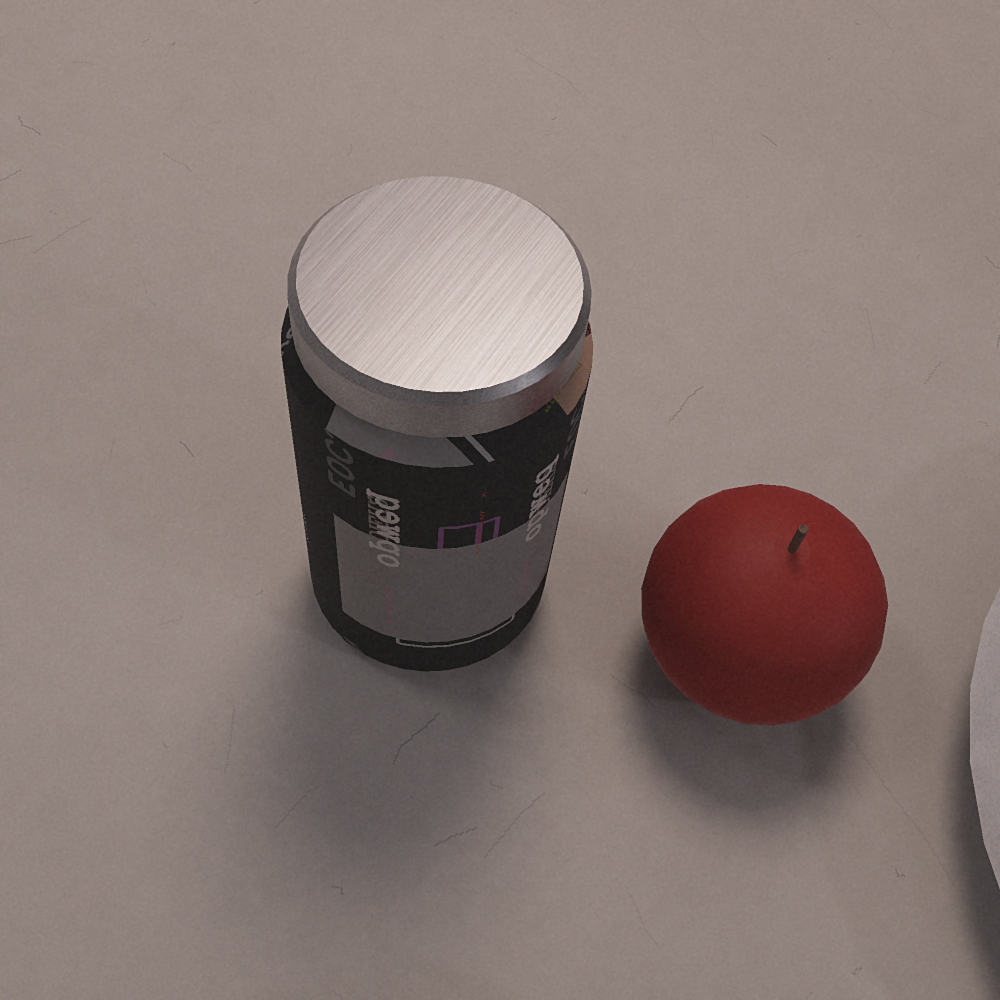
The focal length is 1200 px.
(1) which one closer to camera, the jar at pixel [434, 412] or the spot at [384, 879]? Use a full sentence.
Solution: Of the jar at pixel [434, 412] and the spot at [384, 879], the shallower in depth is the jar at pixel [434, 412].
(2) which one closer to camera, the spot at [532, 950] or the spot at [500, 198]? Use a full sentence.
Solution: Of the spot at [532, 950] and the spot at [500, 198], the shallower in depth is the spot at [500, 198].
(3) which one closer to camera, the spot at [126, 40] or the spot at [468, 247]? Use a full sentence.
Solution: Of the spot at [126, 40] and the spot at [468, 247], the shallower in depth is the spot at [468, 247].
